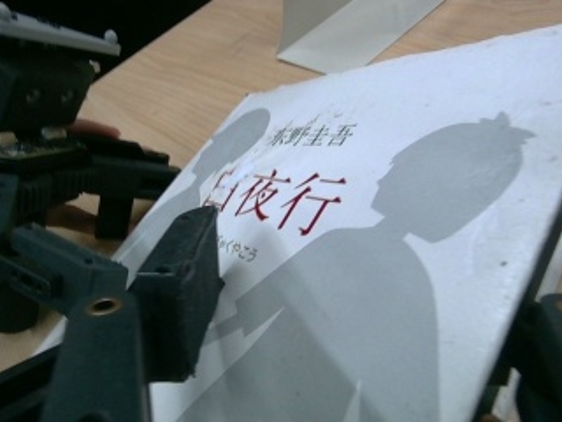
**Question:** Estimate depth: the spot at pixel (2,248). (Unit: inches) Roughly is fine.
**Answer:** 5 inches.

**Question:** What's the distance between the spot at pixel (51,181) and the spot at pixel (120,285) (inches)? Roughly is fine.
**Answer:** 3 inches.

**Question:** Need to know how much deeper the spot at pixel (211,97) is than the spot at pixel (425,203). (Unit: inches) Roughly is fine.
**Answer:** 10 inches.

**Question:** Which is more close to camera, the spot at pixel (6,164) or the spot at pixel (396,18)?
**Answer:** The spot at pixel (6,164).

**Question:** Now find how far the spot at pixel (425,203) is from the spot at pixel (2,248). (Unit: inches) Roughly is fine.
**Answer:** 5 inches.

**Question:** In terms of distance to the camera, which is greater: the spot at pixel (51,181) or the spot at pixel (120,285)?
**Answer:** The spot at pixel (51,181).

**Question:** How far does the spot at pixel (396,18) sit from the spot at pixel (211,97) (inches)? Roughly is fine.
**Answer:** 6 inches.

